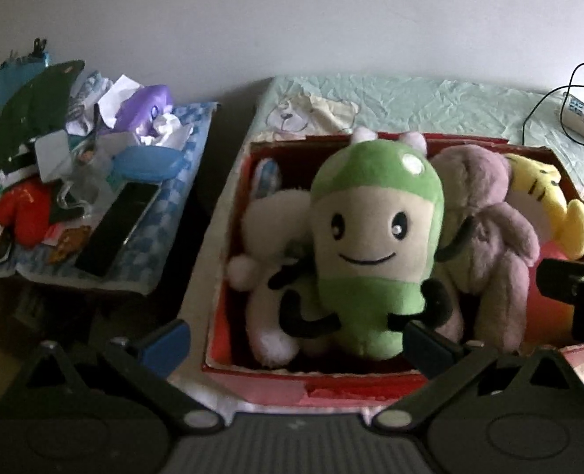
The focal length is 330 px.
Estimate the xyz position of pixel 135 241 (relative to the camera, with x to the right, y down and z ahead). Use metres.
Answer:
(-0.212, 0.005, 0.413)

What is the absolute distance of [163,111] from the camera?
571 millimetres

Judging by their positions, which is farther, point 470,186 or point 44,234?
point 44,234

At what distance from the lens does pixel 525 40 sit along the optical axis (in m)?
0.441

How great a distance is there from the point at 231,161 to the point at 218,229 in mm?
484

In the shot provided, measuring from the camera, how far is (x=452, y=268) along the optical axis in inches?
7.81

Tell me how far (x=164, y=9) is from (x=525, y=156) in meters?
0.660

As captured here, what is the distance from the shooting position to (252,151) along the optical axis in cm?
27.0

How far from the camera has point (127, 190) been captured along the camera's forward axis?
464mm

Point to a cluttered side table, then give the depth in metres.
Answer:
(148, 237), 0.415 metres

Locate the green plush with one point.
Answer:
(373, 232)

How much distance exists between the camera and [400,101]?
0.516 m

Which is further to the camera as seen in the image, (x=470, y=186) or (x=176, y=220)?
(x=176, y=220)

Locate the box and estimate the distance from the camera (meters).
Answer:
(227, 259), 0.206 meters

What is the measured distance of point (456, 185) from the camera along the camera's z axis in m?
0.197

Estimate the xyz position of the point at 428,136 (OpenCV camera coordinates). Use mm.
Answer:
(115, -86, 253)

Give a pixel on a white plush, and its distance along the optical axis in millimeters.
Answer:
(263,232), 214 millimeters

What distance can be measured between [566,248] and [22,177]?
2.546ft

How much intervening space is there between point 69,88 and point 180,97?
0.278 meters

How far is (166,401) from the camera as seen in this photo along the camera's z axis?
6.4 centimetres
